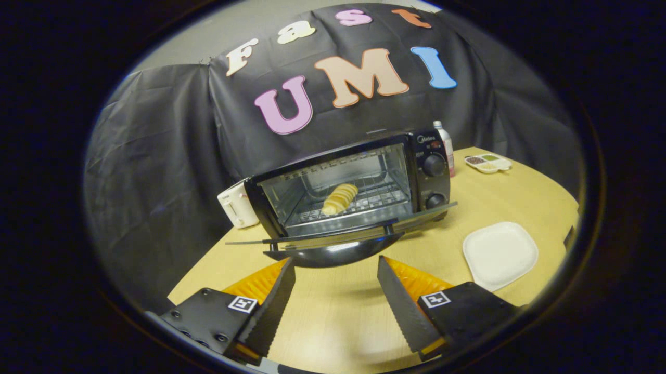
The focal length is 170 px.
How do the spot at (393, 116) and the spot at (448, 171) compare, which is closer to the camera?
The spot at (448, 171).
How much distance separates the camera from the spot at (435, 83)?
Roughly 518 mm.
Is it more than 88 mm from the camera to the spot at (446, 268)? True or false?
True.
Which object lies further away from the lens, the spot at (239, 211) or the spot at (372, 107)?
The spot at (372, 107).
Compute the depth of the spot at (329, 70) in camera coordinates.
Roughly 581 mm.
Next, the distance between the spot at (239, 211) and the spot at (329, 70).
Roughly 784 mm.
